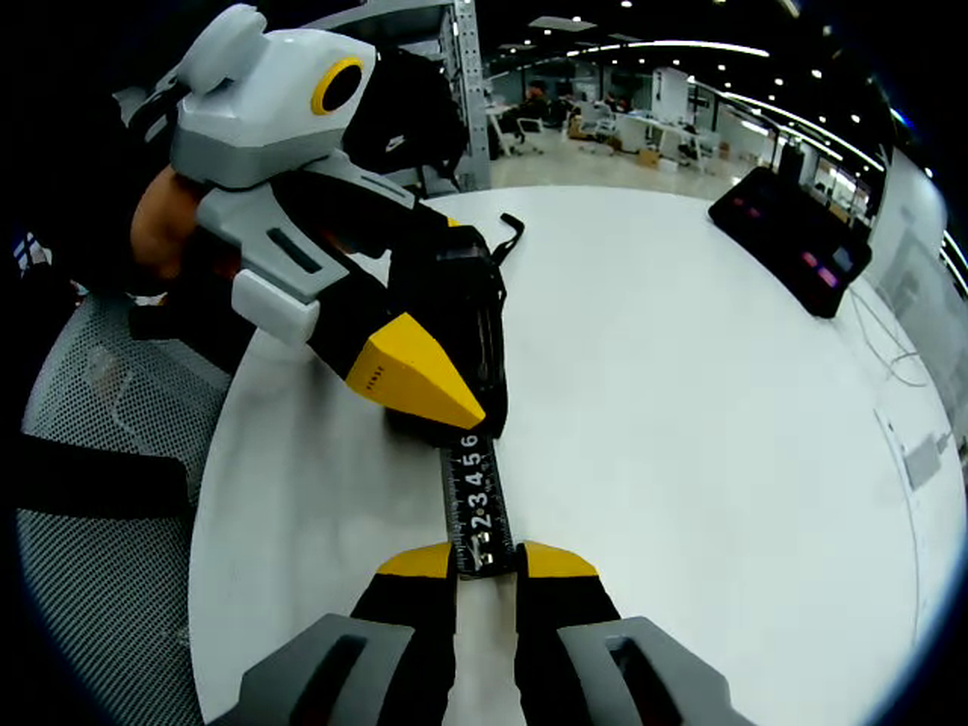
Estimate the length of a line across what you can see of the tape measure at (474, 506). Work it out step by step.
Physical span ~ 2.4 cm
Edge pixels: (446, 512), (503, 501)
Apparent span = sqrt((503 - 446)**2 + (512 - 501)**2) = 58 px
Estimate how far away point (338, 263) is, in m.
0.11
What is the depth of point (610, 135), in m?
2.80
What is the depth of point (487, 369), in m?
0.13
